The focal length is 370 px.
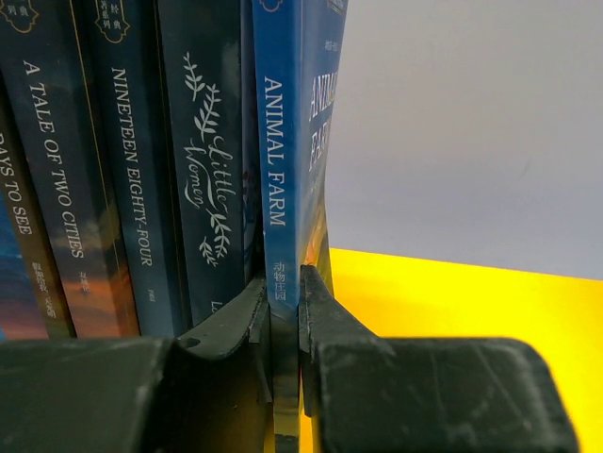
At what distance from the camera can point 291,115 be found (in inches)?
3.23

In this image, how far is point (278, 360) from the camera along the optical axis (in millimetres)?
112

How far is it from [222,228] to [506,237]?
0.503 metres

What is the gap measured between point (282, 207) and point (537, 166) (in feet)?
1.590

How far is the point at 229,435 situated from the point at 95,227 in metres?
0.085

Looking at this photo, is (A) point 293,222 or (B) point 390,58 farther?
(B) point 390,58

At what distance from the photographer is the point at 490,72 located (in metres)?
0.418

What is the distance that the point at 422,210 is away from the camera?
1.651 ft

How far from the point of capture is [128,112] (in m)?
0.104

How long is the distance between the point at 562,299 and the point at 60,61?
363mm

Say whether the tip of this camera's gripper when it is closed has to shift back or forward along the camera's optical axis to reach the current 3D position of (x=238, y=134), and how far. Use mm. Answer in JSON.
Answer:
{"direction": "back", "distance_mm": 48}

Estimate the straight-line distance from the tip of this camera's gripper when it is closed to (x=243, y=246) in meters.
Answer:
0.035

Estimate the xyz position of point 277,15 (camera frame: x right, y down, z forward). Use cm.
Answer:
(-0.5, -4.3, 7.3)

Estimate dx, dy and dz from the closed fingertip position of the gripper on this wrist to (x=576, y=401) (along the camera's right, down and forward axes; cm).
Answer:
(16.8, 8.5, 6.9)

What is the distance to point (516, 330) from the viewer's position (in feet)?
0.878

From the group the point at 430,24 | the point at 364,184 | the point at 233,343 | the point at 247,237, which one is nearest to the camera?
the point at 233,343

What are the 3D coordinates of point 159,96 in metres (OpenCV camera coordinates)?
(-0.040, -0.038, 0.103)

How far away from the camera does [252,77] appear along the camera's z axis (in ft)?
0.318

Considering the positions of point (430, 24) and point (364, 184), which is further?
point (364, 184)

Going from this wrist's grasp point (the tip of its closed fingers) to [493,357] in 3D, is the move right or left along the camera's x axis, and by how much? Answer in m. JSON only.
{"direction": "right", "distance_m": 0.023}

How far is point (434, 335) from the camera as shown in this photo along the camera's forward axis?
0.849ft

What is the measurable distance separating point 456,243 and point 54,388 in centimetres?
54.6

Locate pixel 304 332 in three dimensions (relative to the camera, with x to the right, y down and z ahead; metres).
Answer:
(0.000, 0.023, 0.083)

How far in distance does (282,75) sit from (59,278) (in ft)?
0.358

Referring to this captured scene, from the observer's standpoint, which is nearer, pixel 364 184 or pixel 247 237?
pixel 247 237

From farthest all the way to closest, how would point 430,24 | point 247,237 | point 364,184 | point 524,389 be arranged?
point 364,184, point 430,24, point 247,237, point 524,389

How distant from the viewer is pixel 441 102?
1.434ft
